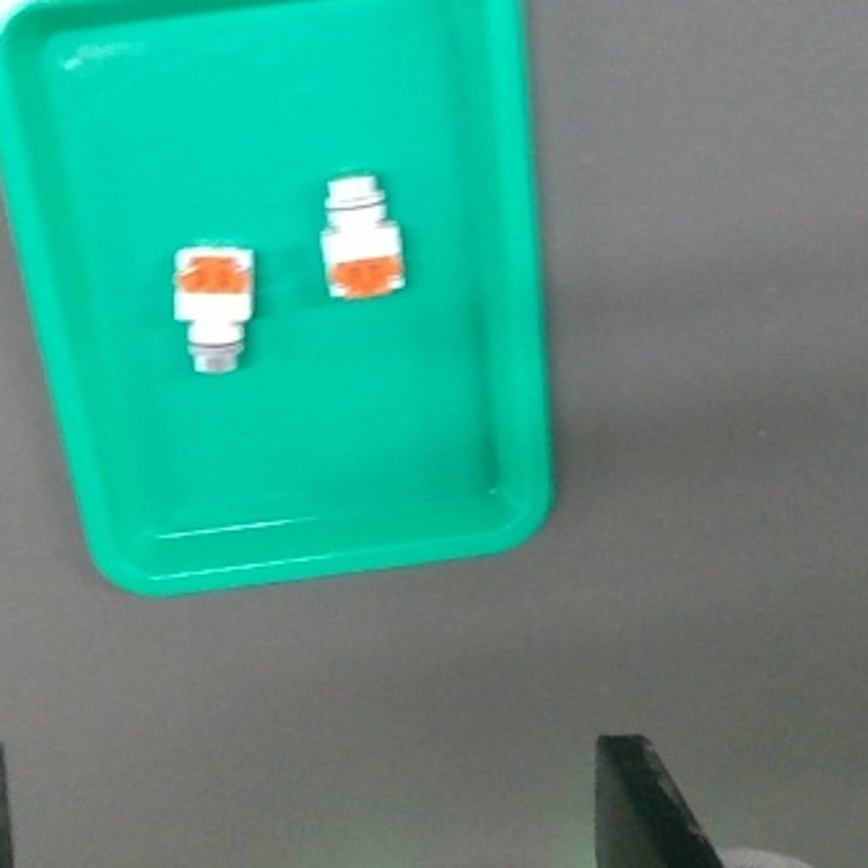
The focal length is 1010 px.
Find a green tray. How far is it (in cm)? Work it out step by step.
Position in the image: (180, 102)
Endpoints: (28, 295), (534, 232)
Span in the image = √((534 − 28)² + (295 − 232)²) = 510 px
Physical span ≈ 26.5 cm
Distance = focal length × physical span ÷ span in the image = 1010 × 26.5 ÷ 510 = 52.5 cm
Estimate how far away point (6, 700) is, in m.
0.64
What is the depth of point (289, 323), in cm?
56.2
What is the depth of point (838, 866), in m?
0.71
